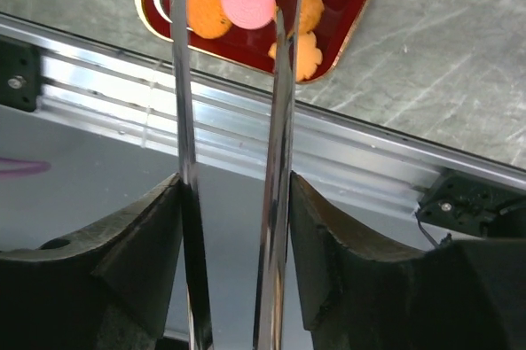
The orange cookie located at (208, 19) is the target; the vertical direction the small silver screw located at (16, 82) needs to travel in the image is up.
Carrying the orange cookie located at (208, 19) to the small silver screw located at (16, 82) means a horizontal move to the left in the frame.
